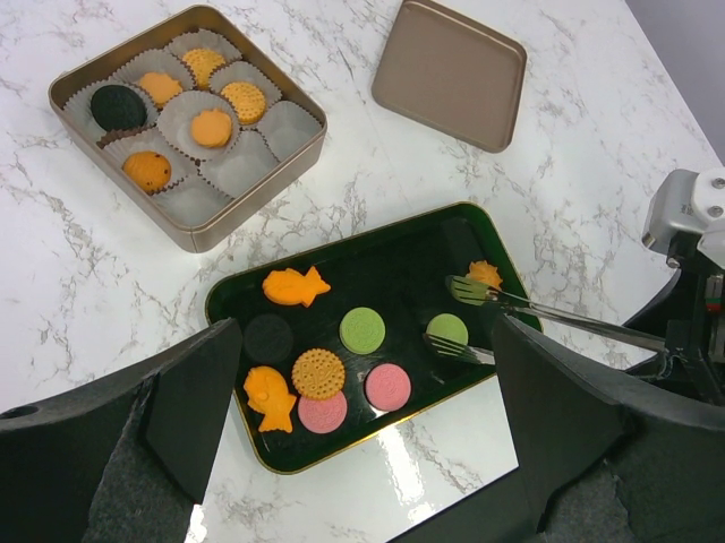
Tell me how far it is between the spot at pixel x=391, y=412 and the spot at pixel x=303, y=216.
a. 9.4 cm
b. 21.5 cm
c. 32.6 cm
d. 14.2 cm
b

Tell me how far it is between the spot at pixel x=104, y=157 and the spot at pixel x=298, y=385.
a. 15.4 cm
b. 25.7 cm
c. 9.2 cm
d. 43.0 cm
b

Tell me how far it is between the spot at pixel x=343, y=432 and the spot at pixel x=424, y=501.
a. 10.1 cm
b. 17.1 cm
a

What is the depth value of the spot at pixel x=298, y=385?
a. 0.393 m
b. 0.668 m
a

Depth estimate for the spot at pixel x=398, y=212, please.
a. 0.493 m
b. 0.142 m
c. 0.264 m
a

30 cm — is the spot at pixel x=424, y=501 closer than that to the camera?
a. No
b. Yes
a

